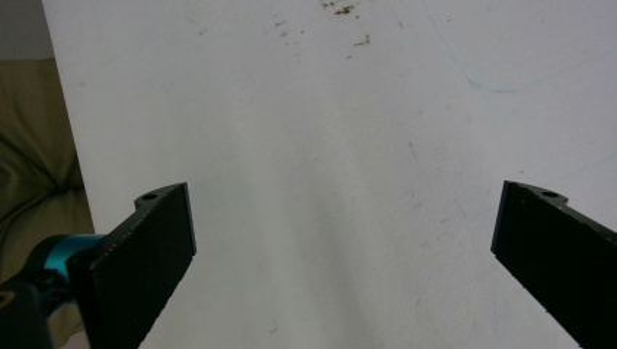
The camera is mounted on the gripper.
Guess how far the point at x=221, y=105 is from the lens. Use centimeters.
25
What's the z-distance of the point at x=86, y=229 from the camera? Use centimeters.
34
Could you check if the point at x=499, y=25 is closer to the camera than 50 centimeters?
Yep.
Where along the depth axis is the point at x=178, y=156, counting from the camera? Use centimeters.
24
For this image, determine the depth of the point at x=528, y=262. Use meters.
0.08
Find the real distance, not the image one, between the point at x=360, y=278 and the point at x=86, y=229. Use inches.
12
